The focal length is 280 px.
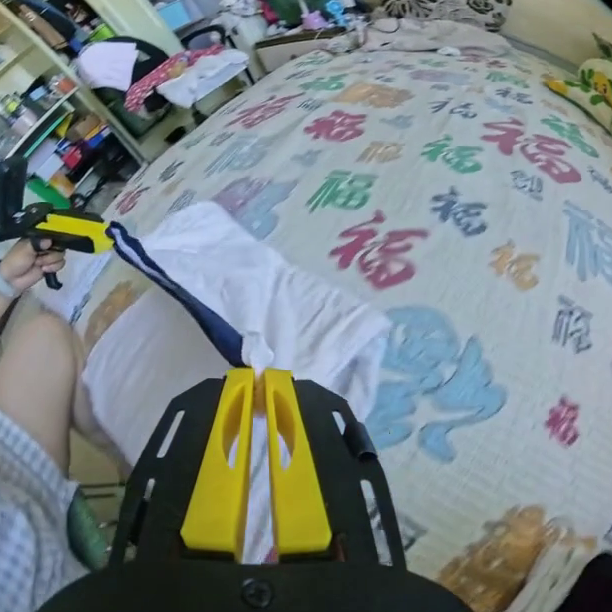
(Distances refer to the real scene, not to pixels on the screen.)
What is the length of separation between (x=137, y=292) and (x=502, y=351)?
449 millimetres

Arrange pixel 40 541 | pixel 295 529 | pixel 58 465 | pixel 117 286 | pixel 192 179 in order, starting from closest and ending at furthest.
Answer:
1. pixel 295 529
2. pixel 40 541
3. pixel 58 465
4. pixel 117 286
5. pixel 192 179

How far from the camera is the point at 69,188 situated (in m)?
1.415

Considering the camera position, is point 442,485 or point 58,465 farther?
point 58,465

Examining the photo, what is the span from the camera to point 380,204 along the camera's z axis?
12.81 inches

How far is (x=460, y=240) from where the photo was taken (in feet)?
0.903

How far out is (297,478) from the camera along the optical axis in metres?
0.064

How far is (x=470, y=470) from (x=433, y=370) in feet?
0.280

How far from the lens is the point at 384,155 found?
0.375m

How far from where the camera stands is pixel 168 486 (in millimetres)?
56

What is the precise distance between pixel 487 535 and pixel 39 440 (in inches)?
20.78

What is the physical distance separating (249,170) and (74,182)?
192.4cm

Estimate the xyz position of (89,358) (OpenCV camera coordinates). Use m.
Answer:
(-0.323, 0.062, 0.336)

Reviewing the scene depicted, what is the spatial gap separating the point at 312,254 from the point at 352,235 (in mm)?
49

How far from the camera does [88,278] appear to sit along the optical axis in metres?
0.423

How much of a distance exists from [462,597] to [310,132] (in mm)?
622

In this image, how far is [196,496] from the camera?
0.055 m

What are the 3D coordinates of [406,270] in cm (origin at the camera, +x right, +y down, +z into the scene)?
(9.8, -3.7, 27.2)

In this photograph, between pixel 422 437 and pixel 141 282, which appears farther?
pixel 141 282

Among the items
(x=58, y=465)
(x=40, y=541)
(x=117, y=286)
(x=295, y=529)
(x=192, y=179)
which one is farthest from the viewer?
(x=192, y=179)

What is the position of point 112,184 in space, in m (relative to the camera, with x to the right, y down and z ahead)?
(-1.249, -0.910, 1.584)

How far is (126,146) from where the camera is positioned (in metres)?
1.422

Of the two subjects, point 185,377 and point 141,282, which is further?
point 141,282
